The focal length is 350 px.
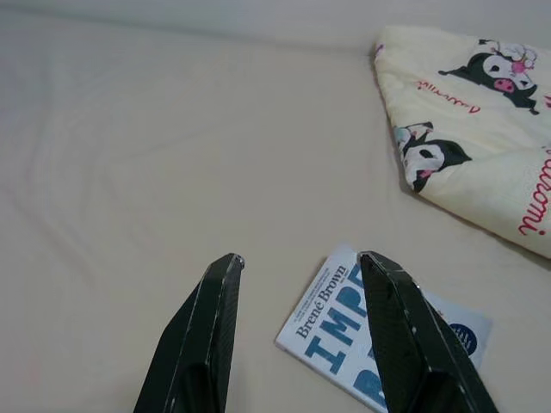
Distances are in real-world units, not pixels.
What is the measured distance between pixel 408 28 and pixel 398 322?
0.944 meters

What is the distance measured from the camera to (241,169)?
1.868 ft

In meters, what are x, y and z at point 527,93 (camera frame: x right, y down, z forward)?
(0.540, -0.250, 0.751)

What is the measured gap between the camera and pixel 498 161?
537mm

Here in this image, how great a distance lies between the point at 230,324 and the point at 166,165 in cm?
50.5

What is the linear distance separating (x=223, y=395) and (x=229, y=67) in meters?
0.813

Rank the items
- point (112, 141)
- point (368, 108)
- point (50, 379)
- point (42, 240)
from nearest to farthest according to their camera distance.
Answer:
point (50, 379) → point (42, 240) → point (112, 141) → point (368, 108)

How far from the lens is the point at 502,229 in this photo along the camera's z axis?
520 millimetres

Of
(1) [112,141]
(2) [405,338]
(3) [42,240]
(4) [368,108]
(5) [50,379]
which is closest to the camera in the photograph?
(2) [405,338]

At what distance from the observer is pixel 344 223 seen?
1.713ft

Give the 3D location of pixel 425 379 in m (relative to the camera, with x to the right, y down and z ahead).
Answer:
(0.029, 0.033, 0.067)

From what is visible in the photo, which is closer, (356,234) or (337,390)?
(337,390)

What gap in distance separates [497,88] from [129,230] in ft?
2.596

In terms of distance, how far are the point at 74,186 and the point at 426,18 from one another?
85.1cm

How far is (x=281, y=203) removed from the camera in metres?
0.532

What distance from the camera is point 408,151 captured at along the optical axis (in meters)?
0.603

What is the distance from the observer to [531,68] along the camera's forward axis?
0.795 metres

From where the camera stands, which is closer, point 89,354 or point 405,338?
point 405,338

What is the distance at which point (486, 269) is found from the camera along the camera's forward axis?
500 millimetres

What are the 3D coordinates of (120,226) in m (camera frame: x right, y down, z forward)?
(-0.209, 0.024, 0.475)

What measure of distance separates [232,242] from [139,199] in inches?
6.04

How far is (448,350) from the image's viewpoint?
0.229 ft

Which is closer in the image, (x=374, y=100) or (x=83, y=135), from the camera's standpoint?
(x=83, y=135)
